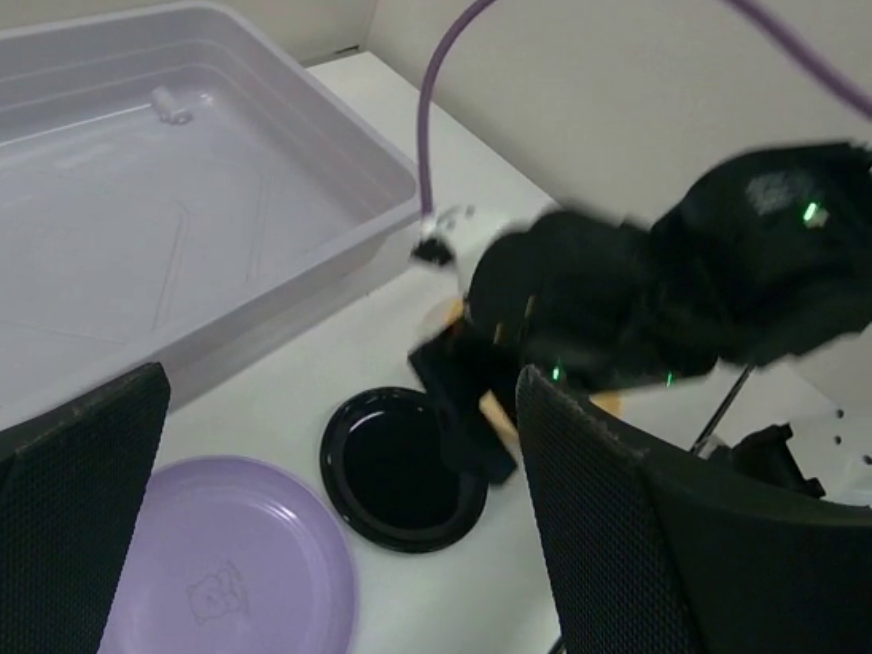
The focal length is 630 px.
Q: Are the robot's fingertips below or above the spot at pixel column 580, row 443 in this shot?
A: Above.
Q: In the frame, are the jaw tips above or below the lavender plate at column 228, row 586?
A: Above.
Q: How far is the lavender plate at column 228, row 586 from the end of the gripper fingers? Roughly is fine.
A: 14 inches.
